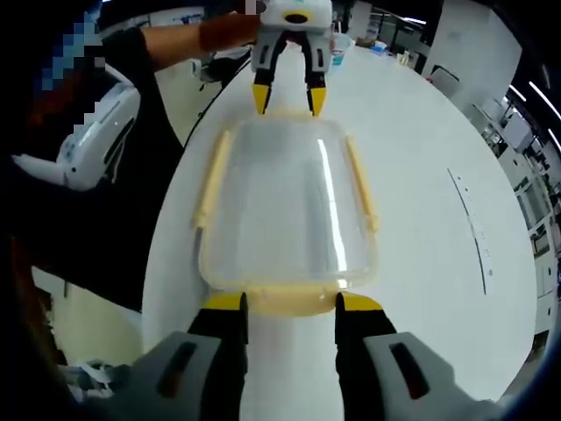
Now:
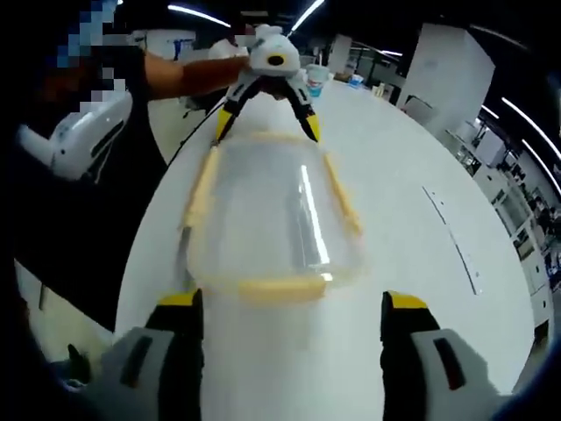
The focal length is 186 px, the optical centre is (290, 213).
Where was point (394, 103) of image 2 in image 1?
[420, 71]
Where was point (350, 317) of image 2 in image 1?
hidden
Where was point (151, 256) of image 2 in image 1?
[168, 257]
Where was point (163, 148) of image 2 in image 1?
[180, 122]
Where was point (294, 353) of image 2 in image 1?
[303, 352]
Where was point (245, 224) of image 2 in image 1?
[260, 222]
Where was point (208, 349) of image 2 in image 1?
hidden
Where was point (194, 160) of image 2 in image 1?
[206, 148]
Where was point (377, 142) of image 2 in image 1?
[403, 119]
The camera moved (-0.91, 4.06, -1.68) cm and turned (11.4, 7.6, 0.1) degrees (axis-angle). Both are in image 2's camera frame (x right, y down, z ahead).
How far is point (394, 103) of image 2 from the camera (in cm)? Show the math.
Match in image 1: (420, 71)
Lens distortion: too large to triangulate
Estimated depth ≈ 260.7 cm
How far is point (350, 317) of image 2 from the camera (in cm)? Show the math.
Match in image 1: hidden, so can't triangulate
Estimated depth ≈ 17.2 cm
